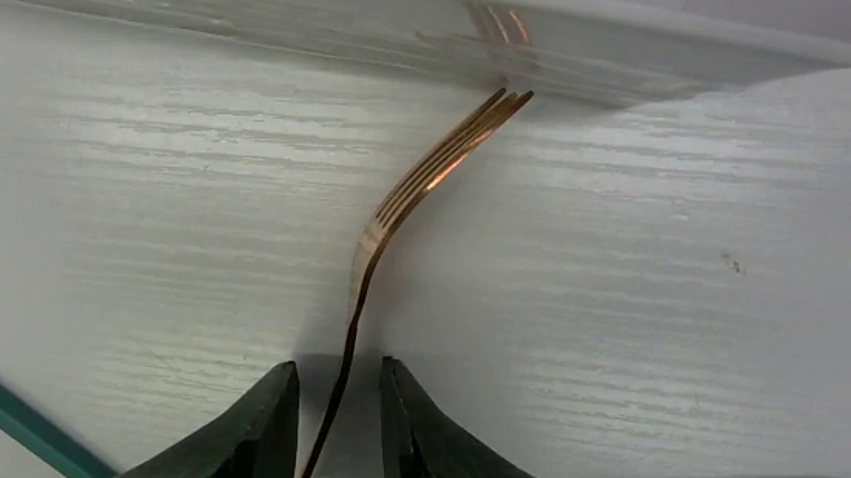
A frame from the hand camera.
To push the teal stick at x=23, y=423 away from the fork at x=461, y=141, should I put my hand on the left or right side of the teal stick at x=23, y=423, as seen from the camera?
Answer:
Right
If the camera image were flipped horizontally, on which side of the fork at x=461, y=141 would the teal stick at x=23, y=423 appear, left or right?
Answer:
Right
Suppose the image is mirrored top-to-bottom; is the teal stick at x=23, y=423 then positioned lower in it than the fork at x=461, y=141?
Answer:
No
